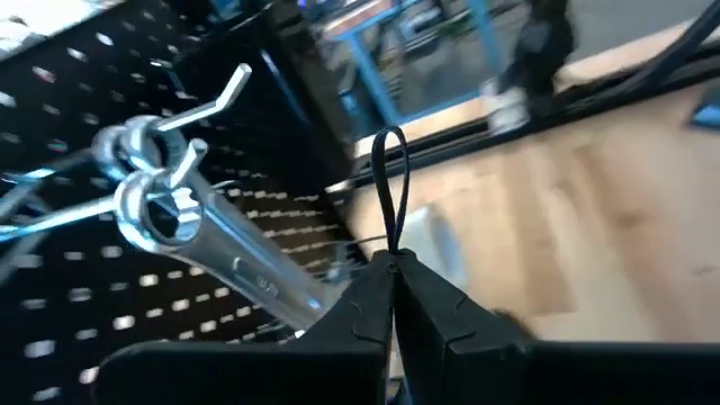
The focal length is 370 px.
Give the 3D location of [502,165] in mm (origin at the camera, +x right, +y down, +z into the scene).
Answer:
(226, -65, 589)

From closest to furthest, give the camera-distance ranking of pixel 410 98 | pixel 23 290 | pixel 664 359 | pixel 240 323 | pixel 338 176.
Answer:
1. pixel 664 359
2. pixel 23 290
3. pixel 240 323
4. pixel 338 176
5. pixel 410 98

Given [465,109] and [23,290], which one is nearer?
[23,290]

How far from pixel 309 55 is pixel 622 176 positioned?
437 mm

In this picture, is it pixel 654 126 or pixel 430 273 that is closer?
pixel 430 273

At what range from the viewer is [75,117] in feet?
0.592

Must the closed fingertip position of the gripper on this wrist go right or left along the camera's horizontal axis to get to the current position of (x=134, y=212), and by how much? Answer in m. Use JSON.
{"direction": "left", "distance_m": 0.064}

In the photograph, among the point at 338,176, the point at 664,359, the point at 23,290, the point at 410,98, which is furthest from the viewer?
the point at 410,98

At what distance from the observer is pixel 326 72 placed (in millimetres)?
287

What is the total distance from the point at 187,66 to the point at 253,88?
0.047 metres

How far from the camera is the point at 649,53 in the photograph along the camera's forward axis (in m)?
0.590

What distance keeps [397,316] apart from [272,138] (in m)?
0.213

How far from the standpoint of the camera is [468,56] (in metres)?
2.715

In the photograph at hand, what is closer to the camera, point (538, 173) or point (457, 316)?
point (457, 316)

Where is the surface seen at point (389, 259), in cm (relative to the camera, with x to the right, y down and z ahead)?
(0.7, 1.4, 9.9)

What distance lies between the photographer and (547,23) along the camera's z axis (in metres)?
0.486

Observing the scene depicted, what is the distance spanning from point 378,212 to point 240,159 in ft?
1.268

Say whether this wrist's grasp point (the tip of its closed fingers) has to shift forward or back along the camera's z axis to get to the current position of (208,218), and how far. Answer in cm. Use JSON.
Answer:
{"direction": "forward", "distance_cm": 2.8}

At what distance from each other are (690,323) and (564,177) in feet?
0.779

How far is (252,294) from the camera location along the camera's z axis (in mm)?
159

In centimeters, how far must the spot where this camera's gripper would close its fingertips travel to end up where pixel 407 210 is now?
52.0

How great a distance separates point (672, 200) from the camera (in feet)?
1.365

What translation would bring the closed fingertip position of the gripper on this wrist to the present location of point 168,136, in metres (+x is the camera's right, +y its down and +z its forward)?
(-0.079, -0.044, 0.019)

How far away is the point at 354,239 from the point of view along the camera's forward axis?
0.463 meters

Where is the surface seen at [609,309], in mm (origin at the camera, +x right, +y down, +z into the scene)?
(252, 106, 369)

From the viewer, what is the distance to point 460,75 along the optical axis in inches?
100.91

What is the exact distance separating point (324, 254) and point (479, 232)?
239 mm
